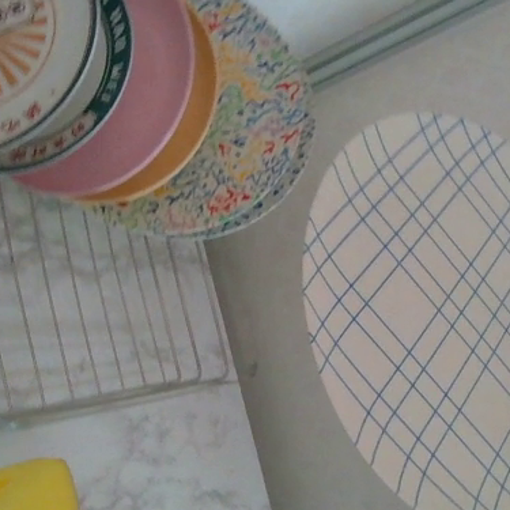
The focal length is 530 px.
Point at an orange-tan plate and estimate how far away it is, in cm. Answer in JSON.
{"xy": [196, 110], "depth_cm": 41.4}
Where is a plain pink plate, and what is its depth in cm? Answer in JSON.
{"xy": [139, 114], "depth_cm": 38.6}
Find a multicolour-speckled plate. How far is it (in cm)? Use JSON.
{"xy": [248, 151], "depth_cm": 49.7}
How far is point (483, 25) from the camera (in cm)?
65.3
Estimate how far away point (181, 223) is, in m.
0.484
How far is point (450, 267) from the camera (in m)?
0.313
